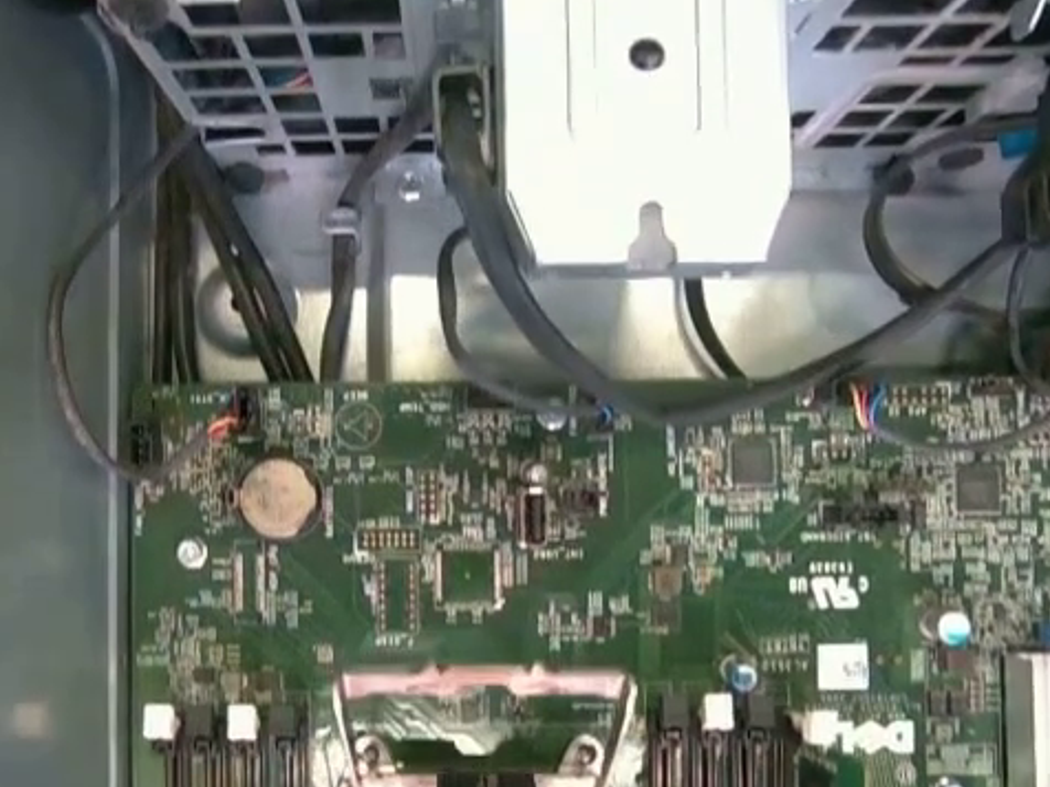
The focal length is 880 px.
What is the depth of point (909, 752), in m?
0.22
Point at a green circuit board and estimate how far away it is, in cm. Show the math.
Position in the image: (440, 572)
Opposite edges: (133, 657), (1007, 679)
Span in pixels = √((1007 − 133)² + (679 − 657)²) = 874 px
True span ≈ 22.6 cm
Depth = focal length × true span / span in pixels = 880 × 22.6 / 874 = 22.8 cm
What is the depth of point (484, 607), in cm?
22.7
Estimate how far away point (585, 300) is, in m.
0.24
